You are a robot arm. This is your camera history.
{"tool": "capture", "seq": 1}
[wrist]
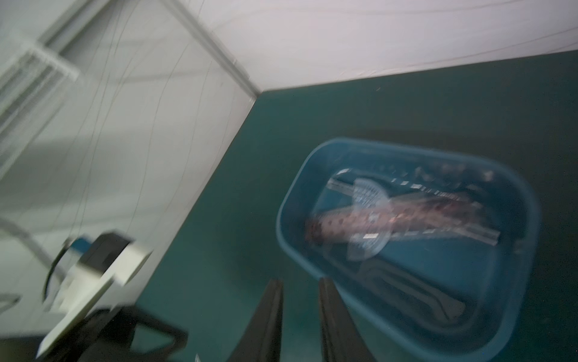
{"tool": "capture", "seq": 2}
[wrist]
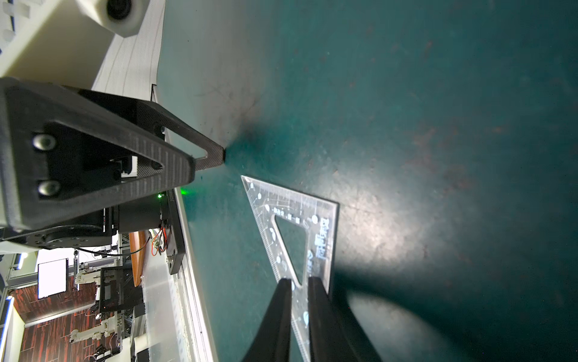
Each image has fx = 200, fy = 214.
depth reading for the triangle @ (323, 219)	10 centimeters
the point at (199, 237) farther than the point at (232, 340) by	6 centimeters
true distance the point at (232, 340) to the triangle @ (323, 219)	14 centimeters
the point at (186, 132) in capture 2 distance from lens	16 centimeters
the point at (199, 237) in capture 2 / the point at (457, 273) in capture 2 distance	23 centimeters
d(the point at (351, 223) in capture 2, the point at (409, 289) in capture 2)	3 centimeters
